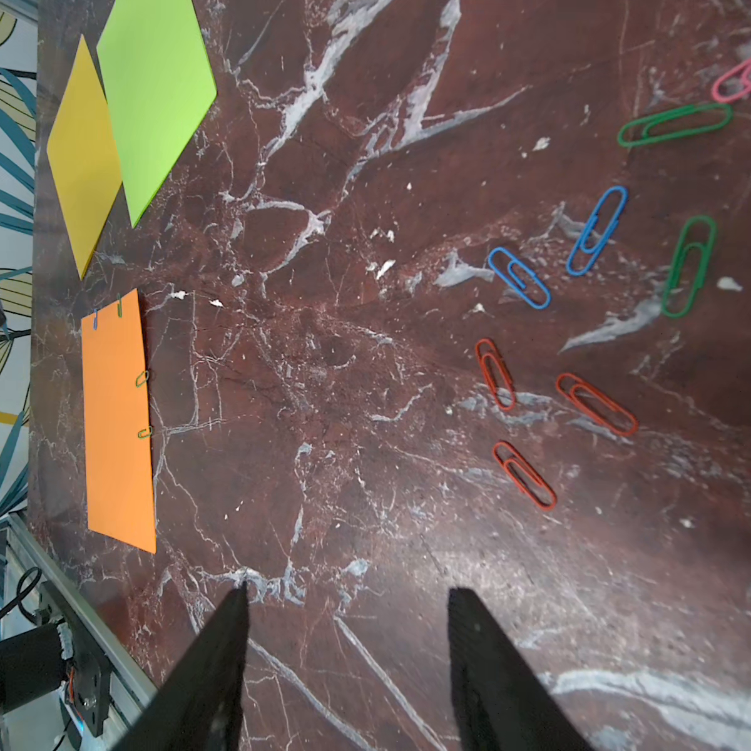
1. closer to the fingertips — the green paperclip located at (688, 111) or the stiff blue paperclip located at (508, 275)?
the stiff blue paperclip
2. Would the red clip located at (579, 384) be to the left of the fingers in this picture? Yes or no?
no
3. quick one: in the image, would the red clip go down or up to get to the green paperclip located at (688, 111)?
up
